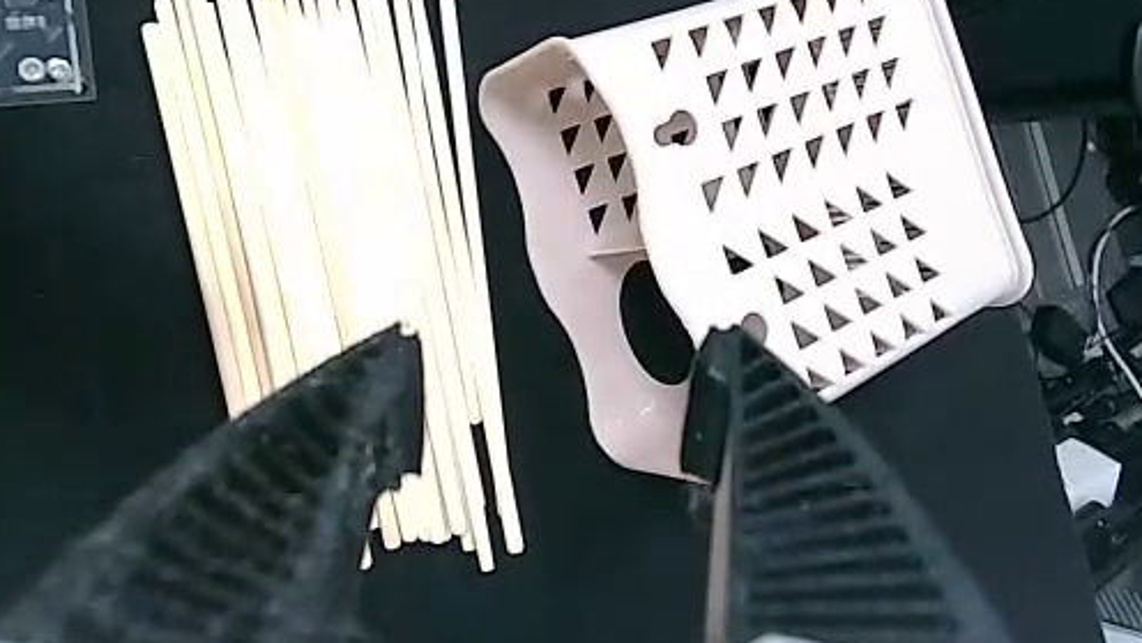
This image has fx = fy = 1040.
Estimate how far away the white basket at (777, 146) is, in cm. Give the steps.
Actual size: about 16.7 cm
Edges: (538, 283), (986, 134)
Size in the image = sqrt((986 - 538)^2 + (283 - 134)^2) = 472 px
Distance = focal length * actual size / size in the image = 1040 * 16.7 / 472 = 36.8 cm
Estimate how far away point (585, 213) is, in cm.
37.9
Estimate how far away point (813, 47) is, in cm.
34.7
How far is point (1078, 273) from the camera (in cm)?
129.6
